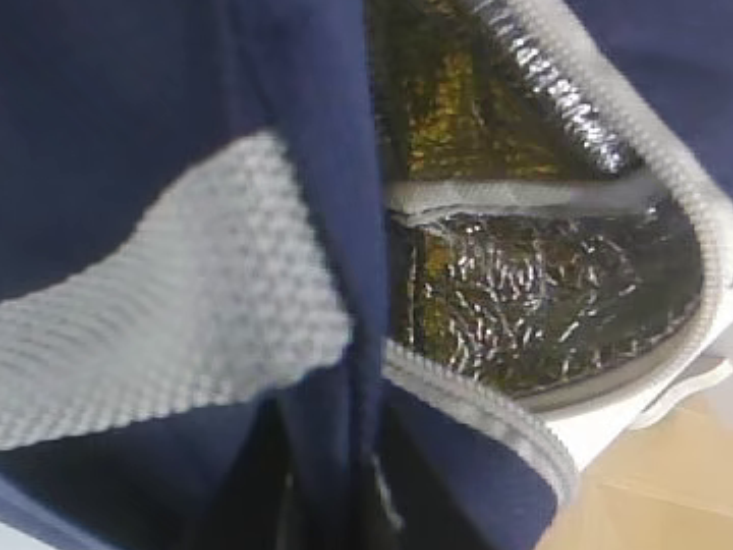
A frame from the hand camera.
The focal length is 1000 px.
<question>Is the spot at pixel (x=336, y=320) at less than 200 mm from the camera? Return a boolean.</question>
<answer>true</answer>
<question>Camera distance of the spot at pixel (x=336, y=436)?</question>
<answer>I'd say 101 mm.</answer>
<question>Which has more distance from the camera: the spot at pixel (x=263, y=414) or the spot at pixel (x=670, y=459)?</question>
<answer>The more distant is the spot at pixel (x=670, y=459).</answer>
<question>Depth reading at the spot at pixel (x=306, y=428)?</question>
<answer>Approximately 100 mm.</answer>
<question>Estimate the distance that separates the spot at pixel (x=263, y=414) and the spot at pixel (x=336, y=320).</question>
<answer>approx 18 mm</answer>
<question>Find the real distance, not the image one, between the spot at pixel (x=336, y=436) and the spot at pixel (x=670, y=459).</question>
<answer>~1605 mm</answer>
